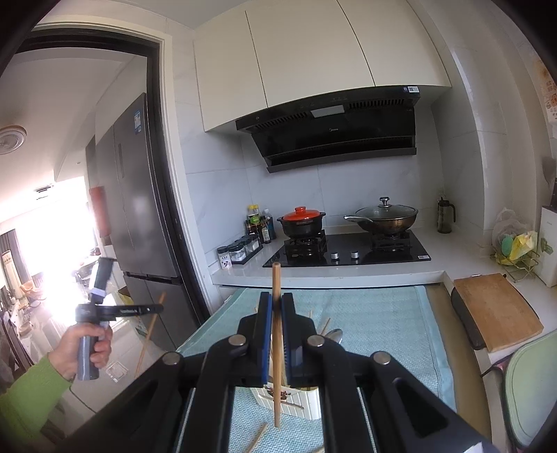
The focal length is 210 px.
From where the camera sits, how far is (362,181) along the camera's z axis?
116.0cm

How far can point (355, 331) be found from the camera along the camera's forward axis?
553 millimetres

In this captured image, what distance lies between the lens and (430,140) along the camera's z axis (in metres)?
0.908

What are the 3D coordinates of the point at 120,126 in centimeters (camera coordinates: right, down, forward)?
(-97.6, -72.4, 94.2)

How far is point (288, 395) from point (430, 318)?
487mm

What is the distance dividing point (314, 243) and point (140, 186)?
3.263ft

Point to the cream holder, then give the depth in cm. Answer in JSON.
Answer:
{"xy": [305, 405], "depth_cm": 29.8}

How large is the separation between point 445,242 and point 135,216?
170.1 centimetres

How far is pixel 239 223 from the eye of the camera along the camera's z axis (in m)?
1.305

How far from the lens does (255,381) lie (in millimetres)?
62

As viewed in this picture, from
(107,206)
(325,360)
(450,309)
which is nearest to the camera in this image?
(325,360)

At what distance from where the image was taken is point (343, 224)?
1.287 meters

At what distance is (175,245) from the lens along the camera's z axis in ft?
3.170

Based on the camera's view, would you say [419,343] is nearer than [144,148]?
Yes

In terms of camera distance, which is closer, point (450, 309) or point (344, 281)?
point (450, 309)

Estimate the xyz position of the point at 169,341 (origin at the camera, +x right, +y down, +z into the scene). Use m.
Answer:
(-0.841, 0.797, 1.427)

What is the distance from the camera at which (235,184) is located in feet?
4.206

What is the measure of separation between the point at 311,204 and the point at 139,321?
1920mm
